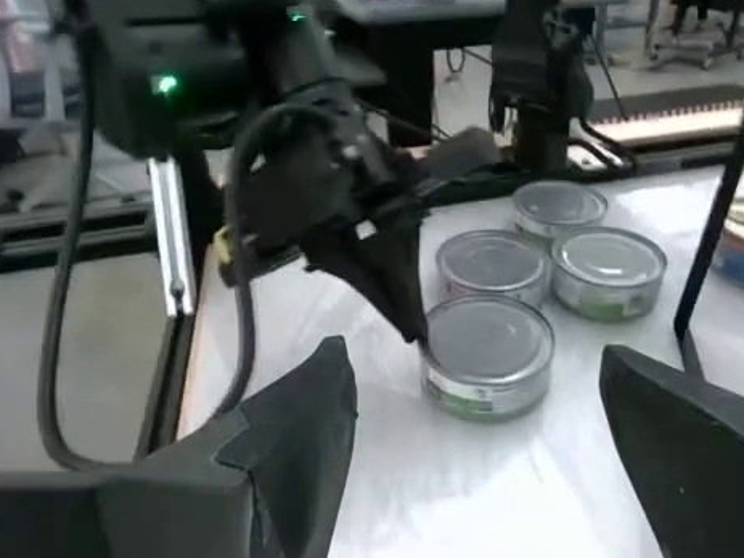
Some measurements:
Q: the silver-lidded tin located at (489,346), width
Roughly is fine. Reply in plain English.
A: It's about 8 cm across.
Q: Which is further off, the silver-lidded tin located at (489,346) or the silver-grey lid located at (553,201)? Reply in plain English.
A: The farther one is the silver-grey lid.
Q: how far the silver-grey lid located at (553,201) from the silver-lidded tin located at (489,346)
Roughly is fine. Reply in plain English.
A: About 21 cm.
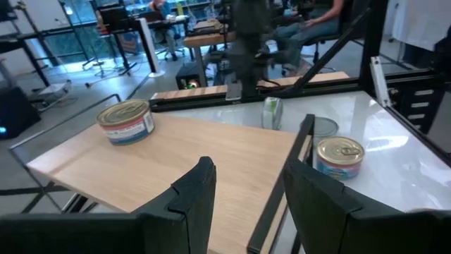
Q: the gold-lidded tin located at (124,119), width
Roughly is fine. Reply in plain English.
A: It's about 7 cm across.
